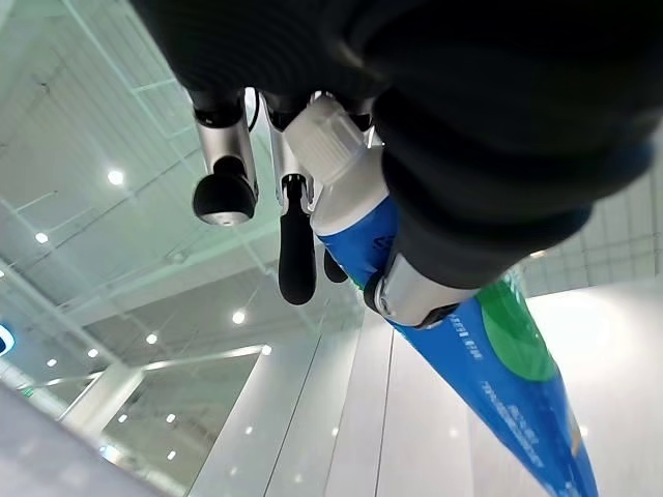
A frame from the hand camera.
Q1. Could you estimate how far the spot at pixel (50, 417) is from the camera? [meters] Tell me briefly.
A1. 0.285 m.

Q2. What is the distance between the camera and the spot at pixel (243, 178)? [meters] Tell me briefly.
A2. The depth is 0.117 m.

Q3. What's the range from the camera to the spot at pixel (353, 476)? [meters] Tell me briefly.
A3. Its depth is about 1.381 m.

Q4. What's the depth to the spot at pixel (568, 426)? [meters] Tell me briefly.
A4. Looks like 0.141 m.

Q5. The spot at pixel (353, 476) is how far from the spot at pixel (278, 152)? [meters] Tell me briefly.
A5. About 1.558 m.

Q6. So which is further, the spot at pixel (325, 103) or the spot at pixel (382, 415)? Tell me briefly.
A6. The spot at pixel (382, 415) is farther.

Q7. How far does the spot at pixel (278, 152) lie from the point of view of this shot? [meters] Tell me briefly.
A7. The depth is 0.140 m.

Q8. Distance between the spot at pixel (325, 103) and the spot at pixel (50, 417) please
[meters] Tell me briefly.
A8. 0.363 m or so.

